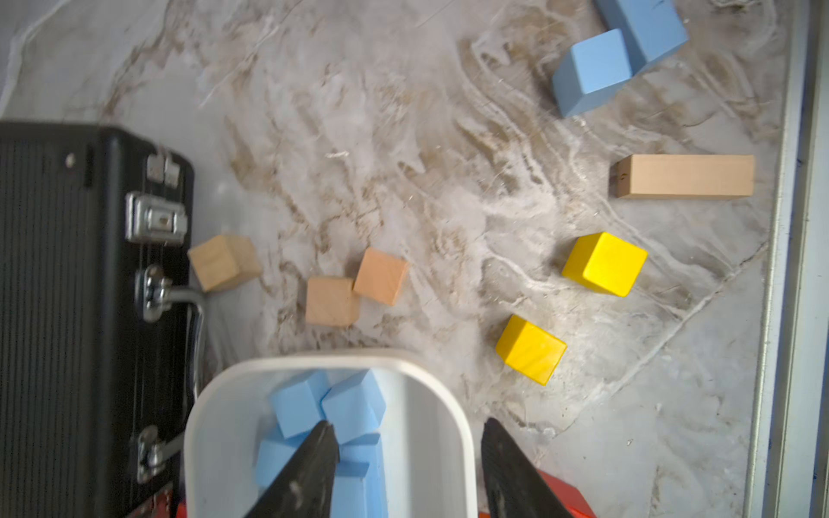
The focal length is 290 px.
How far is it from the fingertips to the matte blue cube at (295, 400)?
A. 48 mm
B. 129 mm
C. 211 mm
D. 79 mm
B
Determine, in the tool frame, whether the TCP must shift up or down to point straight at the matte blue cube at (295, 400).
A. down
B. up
A
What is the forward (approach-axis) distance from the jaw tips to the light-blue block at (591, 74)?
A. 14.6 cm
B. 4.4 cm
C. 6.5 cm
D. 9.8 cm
A
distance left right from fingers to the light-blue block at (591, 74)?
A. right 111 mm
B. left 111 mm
A
